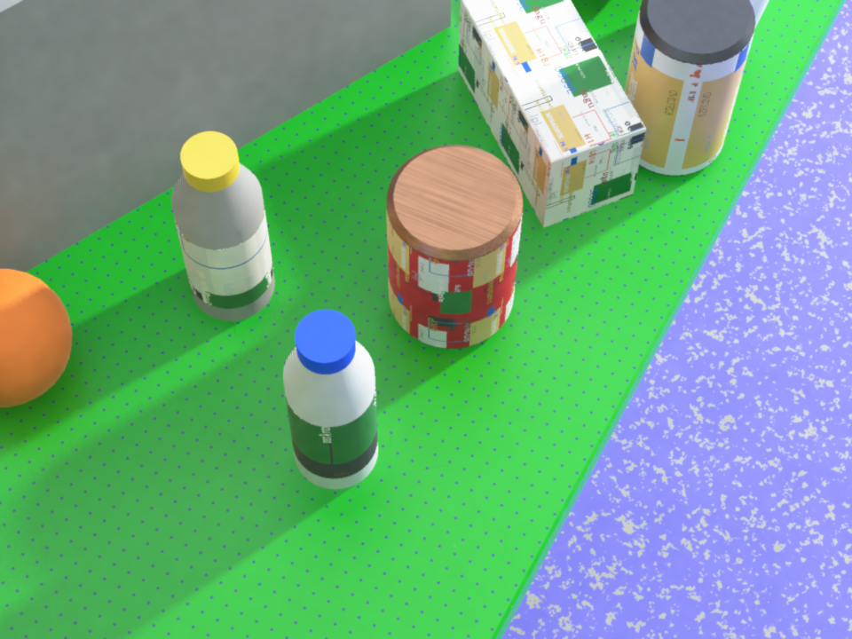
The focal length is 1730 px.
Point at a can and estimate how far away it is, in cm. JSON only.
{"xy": [687, 78], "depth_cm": 98.1}
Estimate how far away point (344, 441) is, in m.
0.917
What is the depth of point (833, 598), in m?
1.791
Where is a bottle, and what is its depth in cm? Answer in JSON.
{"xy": [222, 229], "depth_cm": 93.6}
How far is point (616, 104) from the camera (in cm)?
101.0
